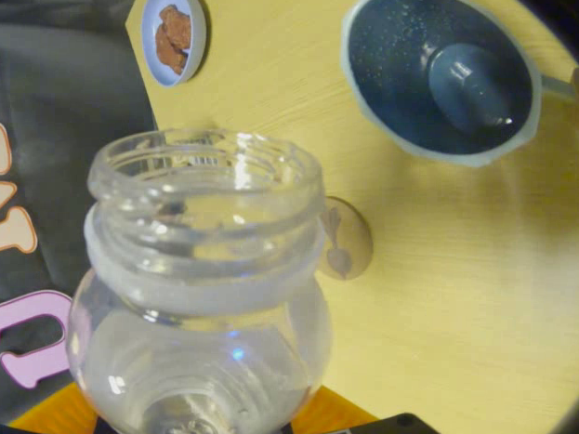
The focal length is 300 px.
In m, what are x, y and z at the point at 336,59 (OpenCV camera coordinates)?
(0.052, -0.153, 0.229)

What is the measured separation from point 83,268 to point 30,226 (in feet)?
0.571

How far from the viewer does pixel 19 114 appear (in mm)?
462

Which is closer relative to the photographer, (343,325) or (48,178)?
(343,325)

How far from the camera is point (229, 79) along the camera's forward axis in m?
0.338

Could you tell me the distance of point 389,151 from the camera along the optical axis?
23.2 cm

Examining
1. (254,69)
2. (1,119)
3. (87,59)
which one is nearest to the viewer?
(254,69)

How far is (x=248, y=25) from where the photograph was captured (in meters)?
0.274

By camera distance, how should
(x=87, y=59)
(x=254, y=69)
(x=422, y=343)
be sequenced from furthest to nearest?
(x=87, y=59) → (x=254, y=69) → (x=422, y=343)

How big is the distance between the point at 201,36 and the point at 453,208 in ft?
1.130

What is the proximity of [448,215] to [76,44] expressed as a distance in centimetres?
85.7

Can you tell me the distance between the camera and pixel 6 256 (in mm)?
455

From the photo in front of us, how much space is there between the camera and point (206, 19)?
311mm

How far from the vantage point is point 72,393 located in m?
0.074

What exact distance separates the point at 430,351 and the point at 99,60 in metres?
0.891

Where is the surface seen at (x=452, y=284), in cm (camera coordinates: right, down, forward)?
(13.8, 5.6, 21.8)

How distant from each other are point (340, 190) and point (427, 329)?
0.166 meters

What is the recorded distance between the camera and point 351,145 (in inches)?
10.07

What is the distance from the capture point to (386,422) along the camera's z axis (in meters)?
0.072

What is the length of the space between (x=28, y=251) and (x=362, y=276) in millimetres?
677

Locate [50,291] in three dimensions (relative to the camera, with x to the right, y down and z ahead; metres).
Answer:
(-0.542, 0.194, 0.524)

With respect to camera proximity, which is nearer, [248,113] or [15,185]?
[248,113]

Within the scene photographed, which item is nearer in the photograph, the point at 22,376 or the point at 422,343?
the point at 422,343
